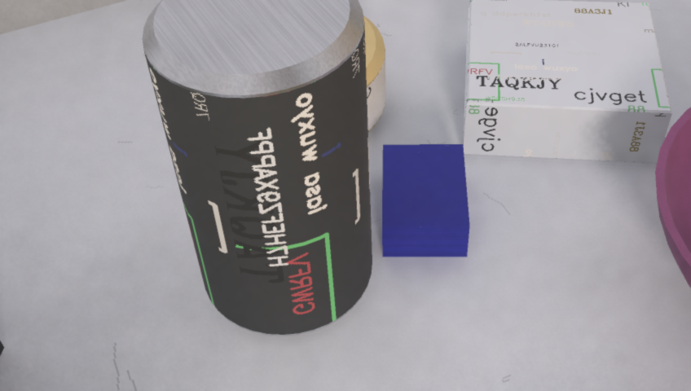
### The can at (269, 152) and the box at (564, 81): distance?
about 170 mm

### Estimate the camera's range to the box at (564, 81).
about 375 mm

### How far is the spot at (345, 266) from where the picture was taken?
about 308 mm

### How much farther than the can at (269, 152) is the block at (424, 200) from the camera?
about 90 mm

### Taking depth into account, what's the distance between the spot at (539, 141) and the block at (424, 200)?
about 67 mm

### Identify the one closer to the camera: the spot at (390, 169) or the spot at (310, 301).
the spot at (310, 301)

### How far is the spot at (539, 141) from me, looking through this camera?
about 378 mm

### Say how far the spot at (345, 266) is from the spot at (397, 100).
about 131 mm

